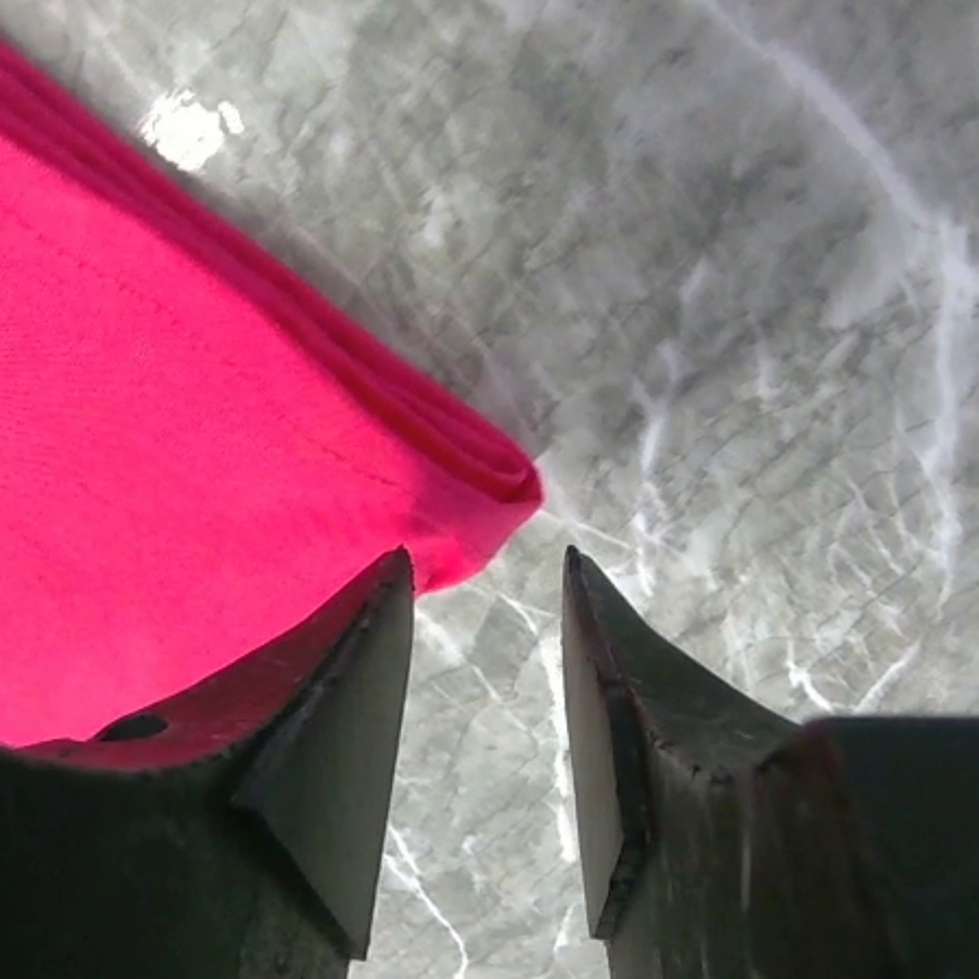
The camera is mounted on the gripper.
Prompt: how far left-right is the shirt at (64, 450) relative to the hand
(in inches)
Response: 3.0in left.

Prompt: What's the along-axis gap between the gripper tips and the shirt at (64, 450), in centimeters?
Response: 1.9cm.

